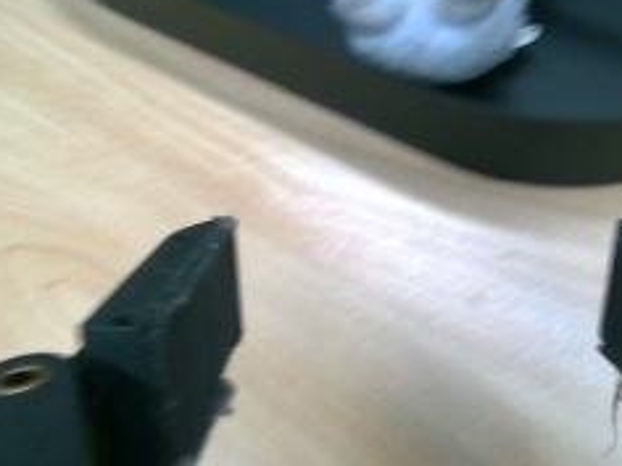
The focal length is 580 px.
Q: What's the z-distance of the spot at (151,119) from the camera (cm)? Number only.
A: 20.0
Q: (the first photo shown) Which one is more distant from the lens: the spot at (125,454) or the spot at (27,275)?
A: spot at (27,275)
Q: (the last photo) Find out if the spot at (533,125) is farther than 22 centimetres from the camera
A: no
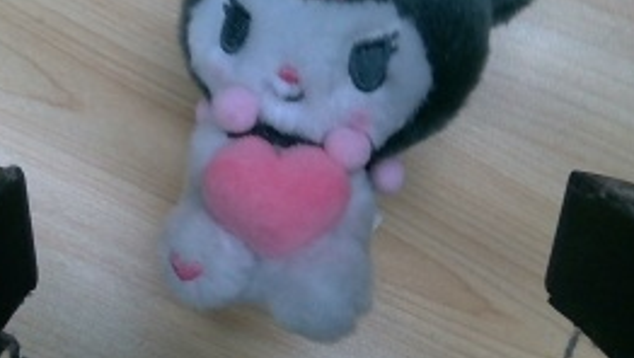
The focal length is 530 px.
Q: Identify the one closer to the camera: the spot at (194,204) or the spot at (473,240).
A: spot at (194,204)
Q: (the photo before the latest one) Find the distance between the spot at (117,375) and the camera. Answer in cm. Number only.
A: 7.0
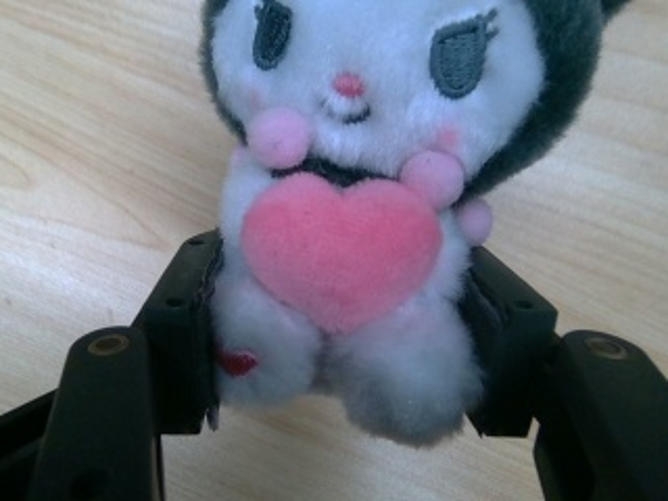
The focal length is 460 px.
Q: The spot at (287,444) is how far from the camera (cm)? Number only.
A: 15.4
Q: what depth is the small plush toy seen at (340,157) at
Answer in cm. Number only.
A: 6.8
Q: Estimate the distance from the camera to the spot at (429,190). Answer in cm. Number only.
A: 6.7
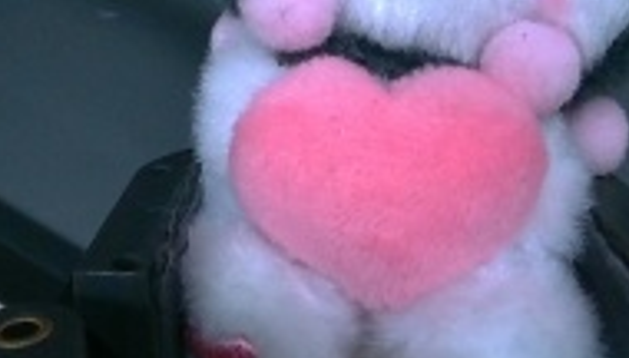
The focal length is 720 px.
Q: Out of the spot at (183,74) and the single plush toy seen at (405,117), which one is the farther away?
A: spot at (183,74)
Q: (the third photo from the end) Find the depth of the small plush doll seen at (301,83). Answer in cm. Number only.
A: 11.2
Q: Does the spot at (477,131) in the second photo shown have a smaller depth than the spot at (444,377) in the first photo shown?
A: no
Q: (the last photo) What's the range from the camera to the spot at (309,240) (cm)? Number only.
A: 7.1
